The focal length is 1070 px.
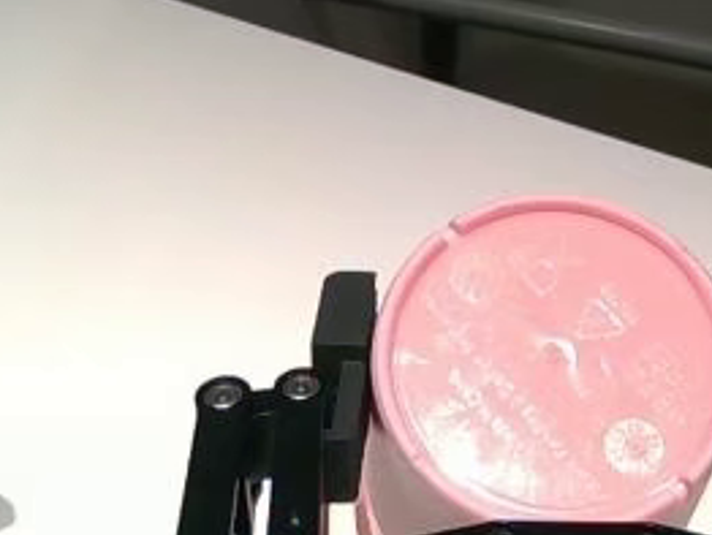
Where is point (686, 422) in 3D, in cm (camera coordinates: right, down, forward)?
(4.7, 2.2, 15.2)

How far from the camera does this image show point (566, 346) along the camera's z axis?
0.160 meters

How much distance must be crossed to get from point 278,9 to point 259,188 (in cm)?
37.1

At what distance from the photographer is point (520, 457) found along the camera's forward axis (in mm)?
150

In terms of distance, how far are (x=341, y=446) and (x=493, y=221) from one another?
4.6cm

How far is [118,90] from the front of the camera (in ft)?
1.732

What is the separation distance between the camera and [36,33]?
571mm

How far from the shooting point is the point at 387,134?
487 mm

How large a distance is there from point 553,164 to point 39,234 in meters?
0.218

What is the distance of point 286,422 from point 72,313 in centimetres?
28.7

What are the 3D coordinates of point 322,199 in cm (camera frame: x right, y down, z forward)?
(-1.3, -2.9, 45.8)

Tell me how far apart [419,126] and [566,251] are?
1.070ft

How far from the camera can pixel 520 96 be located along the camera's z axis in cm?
103.2

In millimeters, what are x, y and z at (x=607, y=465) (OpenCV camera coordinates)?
(35, 27, 148)

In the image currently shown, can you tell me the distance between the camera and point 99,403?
39.1cm

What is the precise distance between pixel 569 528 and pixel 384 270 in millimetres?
308

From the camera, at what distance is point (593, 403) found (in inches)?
6.08

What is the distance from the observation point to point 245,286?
42.6 cm
